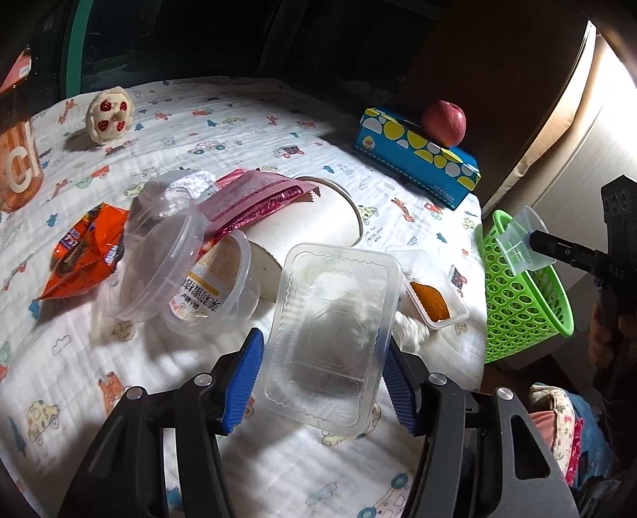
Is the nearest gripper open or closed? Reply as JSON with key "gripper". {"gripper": "open"}
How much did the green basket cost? The photo can't show what the basket cost.
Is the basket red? No, it's green.
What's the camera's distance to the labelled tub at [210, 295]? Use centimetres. In camera coordinates, the labelled tub at [210, 295] has a depth of 12.3cm.
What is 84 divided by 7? 84 divided by 7 is 12.
